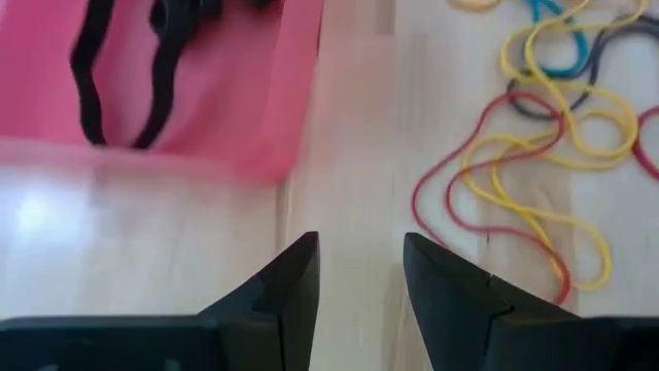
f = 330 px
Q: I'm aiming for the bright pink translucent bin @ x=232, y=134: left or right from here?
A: Pretty sure it's left.
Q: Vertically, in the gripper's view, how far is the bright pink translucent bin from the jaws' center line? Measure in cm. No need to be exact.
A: 2 cm up relative to the gripper axis.
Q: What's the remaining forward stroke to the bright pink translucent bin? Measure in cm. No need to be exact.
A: Roughly 9 cm ahead of the tips.
